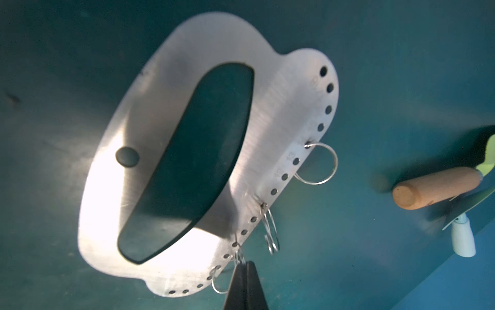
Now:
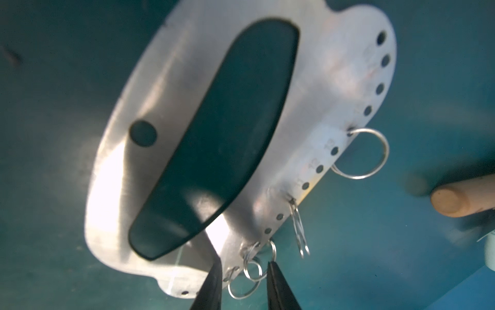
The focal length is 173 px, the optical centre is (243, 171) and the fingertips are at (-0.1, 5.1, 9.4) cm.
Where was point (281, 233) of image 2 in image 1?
[258, 233]
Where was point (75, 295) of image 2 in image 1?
[69, 298]
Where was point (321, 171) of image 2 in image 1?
[286, 179]
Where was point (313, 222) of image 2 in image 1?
[288, 221]
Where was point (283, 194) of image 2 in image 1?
[255, 199]
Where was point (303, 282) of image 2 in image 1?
[282, 276]
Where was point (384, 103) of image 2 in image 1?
[334, 120]
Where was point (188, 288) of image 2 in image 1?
[174, 288]
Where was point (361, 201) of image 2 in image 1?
[329, 199]
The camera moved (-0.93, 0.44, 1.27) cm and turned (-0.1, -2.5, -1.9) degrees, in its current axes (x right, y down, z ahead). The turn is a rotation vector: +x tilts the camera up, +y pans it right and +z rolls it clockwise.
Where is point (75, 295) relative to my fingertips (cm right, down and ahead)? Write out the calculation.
In image 1: (69, 298)
Lens distortion: small
Without the rotation = (69, 298) rotated by (0.1, 2.5, 1.9) degrees = (80, 287)
Disparity in y = 287 - 295 = -8 px, too small to triangulate
Depth ~ 7.8 cm
Right of the camera ~ -7.6 cm
Down from the camera ~ 5.2 cm
From the fingertips = (right, down, depth) - fingertips = (-7.6, 5.2, 7.8) - (-0.1, 5.1, 9.4) = (-7.5, 0.1, -1.6) cm
Between the fingers? no
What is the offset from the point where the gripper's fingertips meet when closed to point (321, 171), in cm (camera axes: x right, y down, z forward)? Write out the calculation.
In image 1: (286, 179)
Lens distortion: small
Without the rotation = (286, 179) rotated by (0.1, 2.5, 1.9) degrees = (294, 180)
Disparity in x = 294 - 321 = -27 px
Pixels from centre = 294 - 243 = 51 px
Depth = (focal length * move right - pixels from centre * move ahead) / disparity = (173 * (-0.93) - 51 * 1.27) / (-27) = (-160.89 - 64.77) / (-27) = -225.66 / (-27) = 8.4 cm
Right of the camera = (x - centre x) * depth / focal length = (321 - 243) * 8.4 / 173 = 3.8 cm
Down from the camera = (y - centre y) * depth / focal length = (171 - 171) * 8.4 / 173 = 0.0 cm
From the fingertips = (right, down, depth) - fingertips = (3.8, 0.0, 8.4) - (-0.1, 5.1, 9.4) = (3.9, -5.1, -1.0) cm
Between the fingers? no
